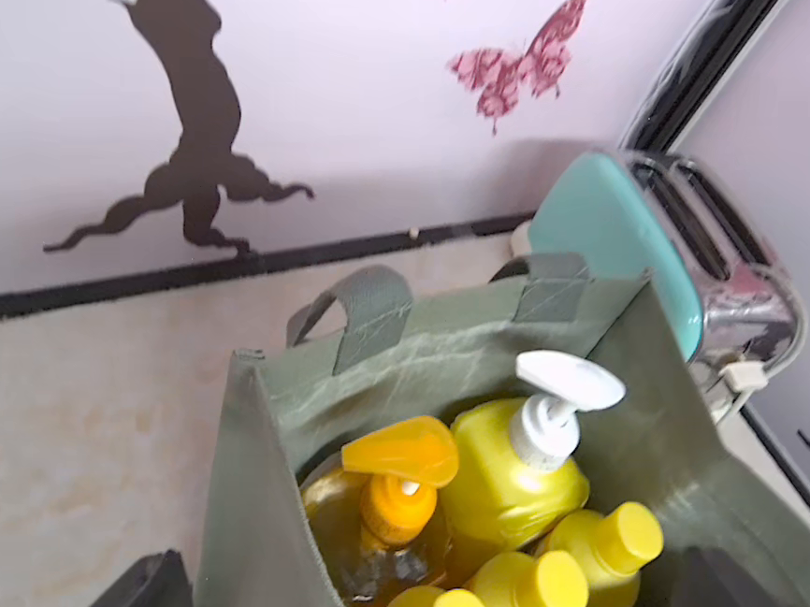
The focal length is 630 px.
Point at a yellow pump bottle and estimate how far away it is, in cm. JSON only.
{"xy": [522, 483], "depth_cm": 34.9}
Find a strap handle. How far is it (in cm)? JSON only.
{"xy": [553, 272], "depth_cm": 34.2}
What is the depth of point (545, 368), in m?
0.32
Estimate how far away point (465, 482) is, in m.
0.35
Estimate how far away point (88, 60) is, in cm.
45.8
